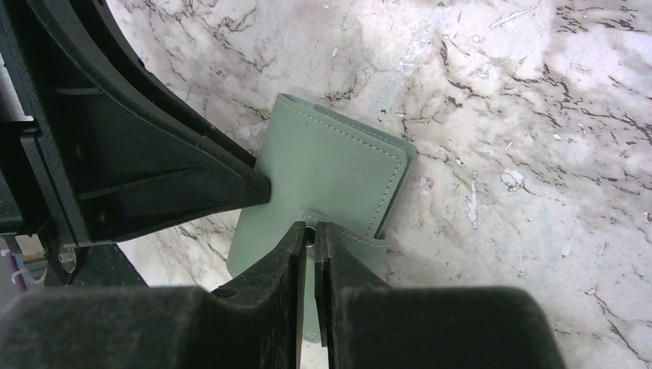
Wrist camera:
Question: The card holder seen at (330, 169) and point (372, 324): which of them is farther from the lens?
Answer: the card holder seen at (330, 169)

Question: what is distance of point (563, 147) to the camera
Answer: 12.1 centimetres

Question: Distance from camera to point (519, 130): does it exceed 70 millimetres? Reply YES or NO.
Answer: YES

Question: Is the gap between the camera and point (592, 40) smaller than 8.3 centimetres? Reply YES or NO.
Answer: NO

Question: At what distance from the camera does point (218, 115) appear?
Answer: 20.6 centimetres

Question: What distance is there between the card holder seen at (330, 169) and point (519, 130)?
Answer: 7.7 centimetres

